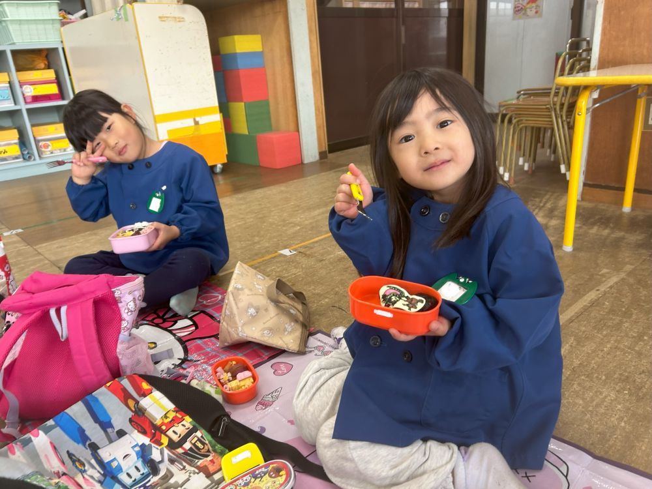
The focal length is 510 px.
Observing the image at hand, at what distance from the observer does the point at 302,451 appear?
3.49 ft

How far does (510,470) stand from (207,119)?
3207 millimetres

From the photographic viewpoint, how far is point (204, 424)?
107 cm

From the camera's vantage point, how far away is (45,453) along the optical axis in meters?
0.99

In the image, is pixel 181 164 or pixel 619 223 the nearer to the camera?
pixel 181 164

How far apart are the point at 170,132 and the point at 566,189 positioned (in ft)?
8.15

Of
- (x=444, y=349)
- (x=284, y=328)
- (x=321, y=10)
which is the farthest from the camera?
(x=321, y=10)

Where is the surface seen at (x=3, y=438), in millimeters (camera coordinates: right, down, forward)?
(-733, 441, 1151)

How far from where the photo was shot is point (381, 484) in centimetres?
89

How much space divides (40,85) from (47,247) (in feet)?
8.52

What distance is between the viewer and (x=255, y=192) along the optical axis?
318 centimetres

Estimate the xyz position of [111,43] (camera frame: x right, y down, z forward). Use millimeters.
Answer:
(-1454, -1362, 3430)

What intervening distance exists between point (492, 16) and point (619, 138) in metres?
3.25

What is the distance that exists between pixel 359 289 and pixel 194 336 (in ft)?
2.83

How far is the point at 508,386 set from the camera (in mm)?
893

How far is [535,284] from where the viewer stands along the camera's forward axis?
802mm

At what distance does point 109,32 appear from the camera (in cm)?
341

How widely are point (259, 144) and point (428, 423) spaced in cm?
327

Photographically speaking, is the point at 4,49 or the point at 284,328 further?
the point at 4,49

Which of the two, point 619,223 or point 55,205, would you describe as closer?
point 619,223

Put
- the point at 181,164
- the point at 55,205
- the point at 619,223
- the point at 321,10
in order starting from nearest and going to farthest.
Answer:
the point at 181,164 → the point at 619,223 → the point at 55,205 → the point at 321,10

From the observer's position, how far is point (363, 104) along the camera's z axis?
14.9ft

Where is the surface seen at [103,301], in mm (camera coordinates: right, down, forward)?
(-526, 135, 1200)
